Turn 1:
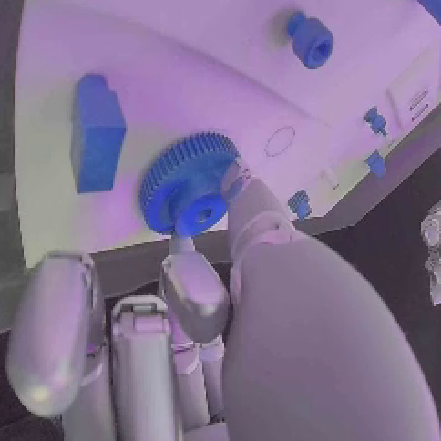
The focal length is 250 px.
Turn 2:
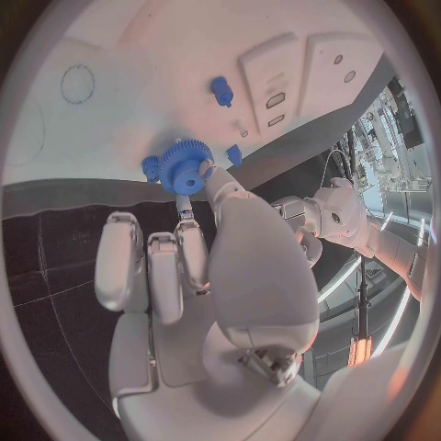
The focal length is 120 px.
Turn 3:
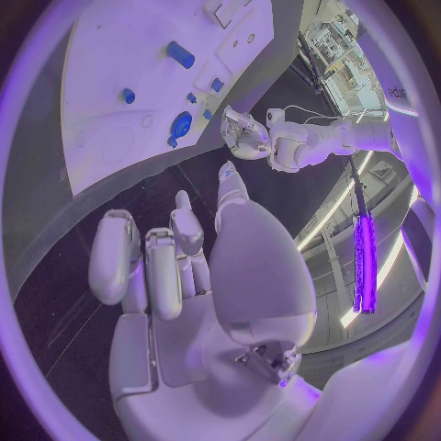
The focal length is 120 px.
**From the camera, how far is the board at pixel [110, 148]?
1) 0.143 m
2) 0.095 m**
1

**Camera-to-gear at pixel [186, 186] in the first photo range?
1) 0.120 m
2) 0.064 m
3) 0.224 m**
1

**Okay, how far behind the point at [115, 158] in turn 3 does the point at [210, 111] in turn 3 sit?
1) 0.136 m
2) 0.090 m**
1

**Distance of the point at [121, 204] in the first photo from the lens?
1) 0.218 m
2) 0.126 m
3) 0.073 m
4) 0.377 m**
2

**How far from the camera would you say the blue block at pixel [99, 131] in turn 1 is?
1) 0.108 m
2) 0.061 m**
2

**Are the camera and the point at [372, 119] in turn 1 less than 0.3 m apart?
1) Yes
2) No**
1

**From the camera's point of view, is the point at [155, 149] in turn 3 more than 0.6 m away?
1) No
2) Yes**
1

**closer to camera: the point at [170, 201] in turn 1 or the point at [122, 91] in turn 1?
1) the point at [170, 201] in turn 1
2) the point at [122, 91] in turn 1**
2

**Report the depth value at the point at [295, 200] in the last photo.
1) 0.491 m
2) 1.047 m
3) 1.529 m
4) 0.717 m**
2

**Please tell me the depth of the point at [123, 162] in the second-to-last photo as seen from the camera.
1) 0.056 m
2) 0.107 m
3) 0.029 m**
2

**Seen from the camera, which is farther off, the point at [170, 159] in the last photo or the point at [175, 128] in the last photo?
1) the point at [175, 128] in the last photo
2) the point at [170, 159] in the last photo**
2

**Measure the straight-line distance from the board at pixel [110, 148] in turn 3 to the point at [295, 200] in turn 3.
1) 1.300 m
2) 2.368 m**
1

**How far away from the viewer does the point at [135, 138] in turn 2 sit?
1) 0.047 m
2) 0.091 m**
2

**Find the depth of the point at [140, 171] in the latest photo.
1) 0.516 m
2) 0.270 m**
2

